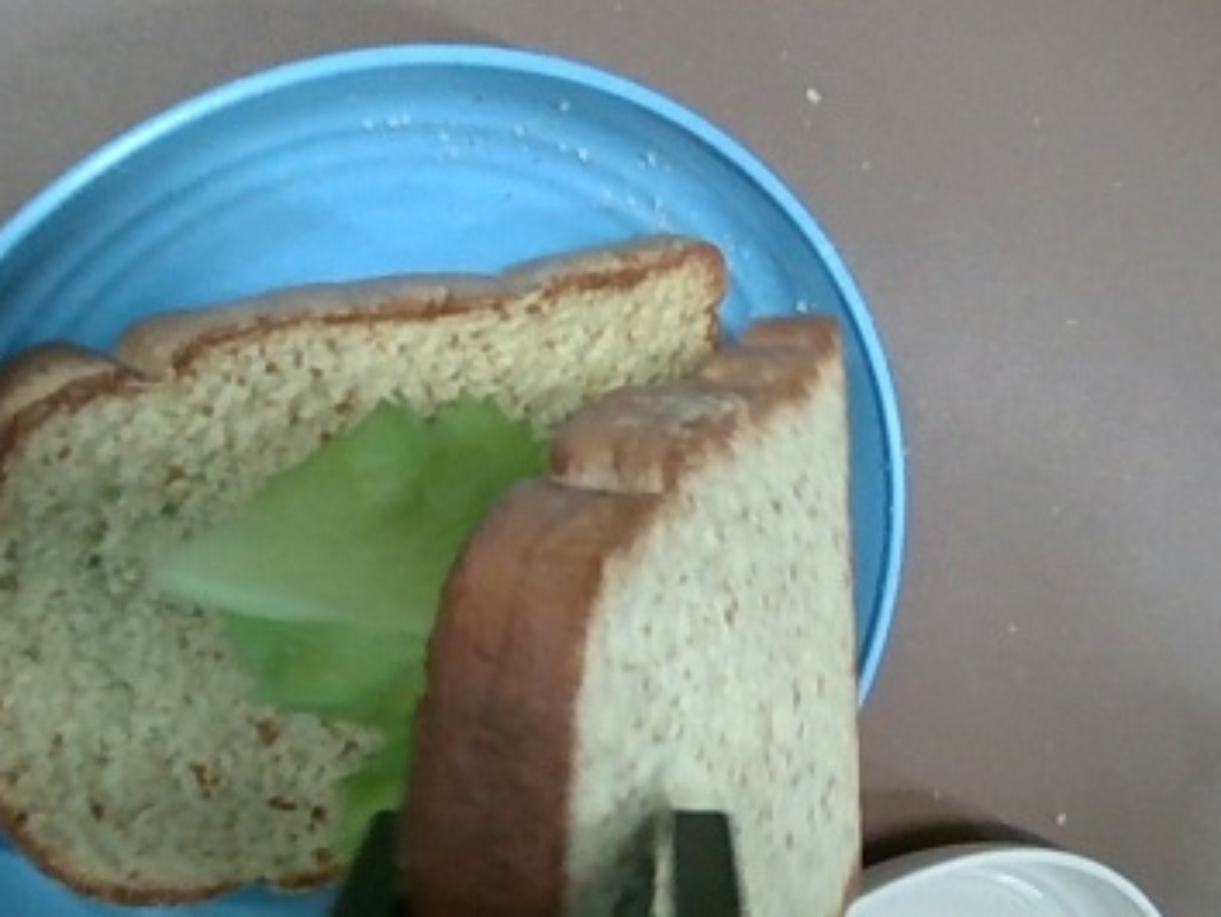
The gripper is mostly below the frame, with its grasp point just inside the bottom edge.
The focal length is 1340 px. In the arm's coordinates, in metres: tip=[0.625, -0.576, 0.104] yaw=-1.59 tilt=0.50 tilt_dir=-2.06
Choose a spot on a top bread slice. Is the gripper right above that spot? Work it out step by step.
Top bread slice: pixel (646, 746)
Spot straight below the gripper: (551, 888)
Gap right in the image ~ 0.004 m
Gap up in the image ~ 0.030 m
Image right, in the arm's axes = (cos(yaw), sin(yaw)) = (cos(-1.59), sin(-1.59)) = (-0.019, -1.000)
Image up, in the arm's axes = (-sin(yaw), cos(yaw)) = (1.000, -0.019)
Move = gap right * image right + gap up * image up = 0.004 * (-0.019, -1.000) + 0.030 * (1.000, -0.019) = (0.030, -0.005) m
New position = tip + move = (0.625, -0.576) + (0.030, -0.005) = (0.655, -0.581) m
Length of the move = sqrt(0.030**2 + (-0.005)**2) = 0.030 m
Lined up (within 0.02 m)? 0.030 >= 0.02, so no
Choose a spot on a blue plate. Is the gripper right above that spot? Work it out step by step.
Blue plate: pixel (353, 177)
Spot straight below the gripper: (551, 888)
Gap right in the image ~ 0.008 m, after correcting for the viewing angle (in raw pixels, the point is left of the landing spot)
Gap up in the image ~ 0.073 m
Image right, in the arm's axes = (cos(yaw), sin(yaw)) = (cos(-1.59), sin(-1.59)) = (-0.019, -1.000)
Image up, in the arm's axes = (-sin(yaw), cos(yaw)) = (1.000, -0.019)
Move = gap right * image right + gap up * image up = 0.008 * (-0.019, -1.000) + 0.073 * (1.000, -0.019) = (0.073, -0.009) m
New position = tip + move = (0.625, -0.576) + (0.073, -0.009) = (0.698, -0.585) m
Length of the move = sqrt(0.073**2 + (-0.009)**2) = 0.074 m
Lined up (within 0.02 m)? 0.074 >= 0.02, so no
